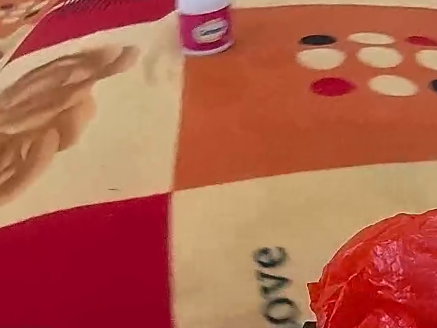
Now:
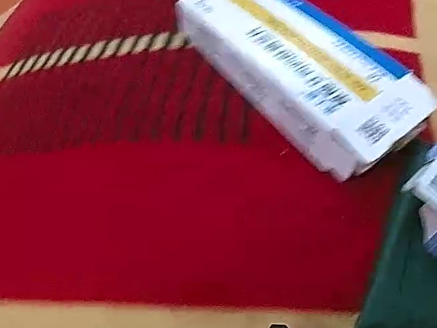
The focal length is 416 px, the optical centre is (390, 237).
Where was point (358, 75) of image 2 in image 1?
out of view
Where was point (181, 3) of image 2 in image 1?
out of view
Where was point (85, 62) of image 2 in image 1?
out of view
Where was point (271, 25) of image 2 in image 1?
out of view
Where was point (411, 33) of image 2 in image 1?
out of view
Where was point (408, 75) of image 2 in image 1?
out of view
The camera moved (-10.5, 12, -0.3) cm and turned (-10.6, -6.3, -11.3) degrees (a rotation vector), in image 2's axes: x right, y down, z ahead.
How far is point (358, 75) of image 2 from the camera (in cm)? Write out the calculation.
Same point in image 1: out of view, so can't triangulate
Depth by eye ≈ 14.8 cm
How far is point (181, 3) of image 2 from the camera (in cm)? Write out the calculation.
Same point in image 1: out of view, so can't triangulate
Depth by eye ≈ 15.0 cm
